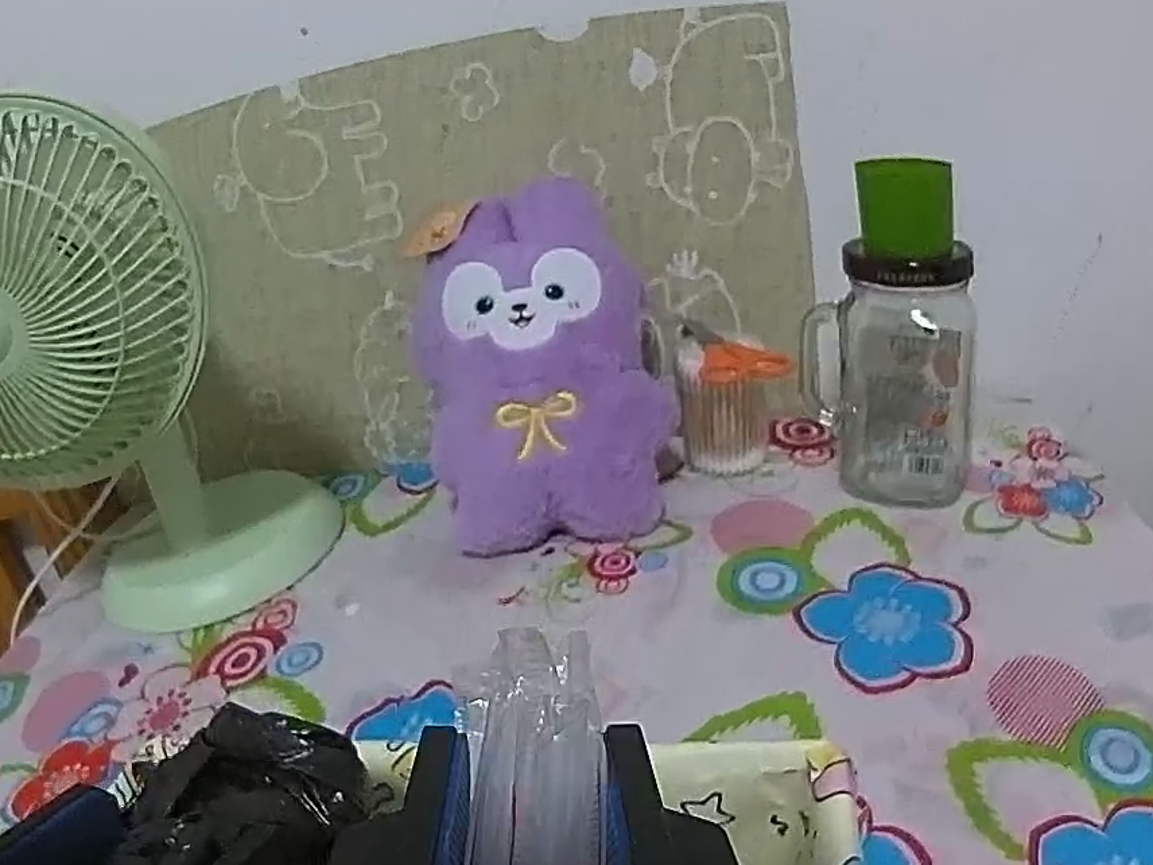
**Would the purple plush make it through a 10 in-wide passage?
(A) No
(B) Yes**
(B)

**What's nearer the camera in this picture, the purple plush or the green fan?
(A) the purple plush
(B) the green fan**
(B)

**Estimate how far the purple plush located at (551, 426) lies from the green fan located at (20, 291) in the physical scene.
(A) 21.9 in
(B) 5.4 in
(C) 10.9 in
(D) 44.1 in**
(C)

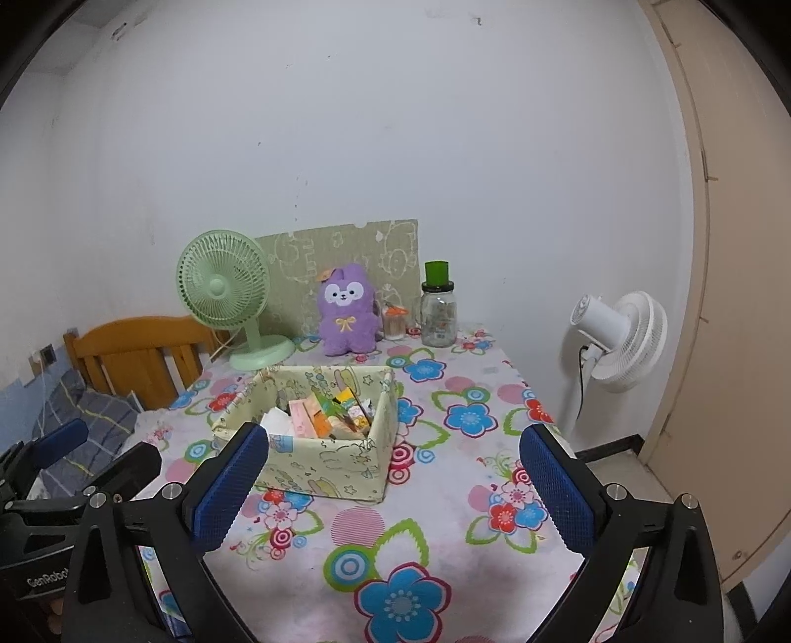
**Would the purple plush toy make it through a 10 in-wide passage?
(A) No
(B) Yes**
(B)

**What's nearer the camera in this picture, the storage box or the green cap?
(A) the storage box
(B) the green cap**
(A)

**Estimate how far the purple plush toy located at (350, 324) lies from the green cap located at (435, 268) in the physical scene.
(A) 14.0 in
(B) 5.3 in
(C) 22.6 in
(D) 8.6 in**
(D)

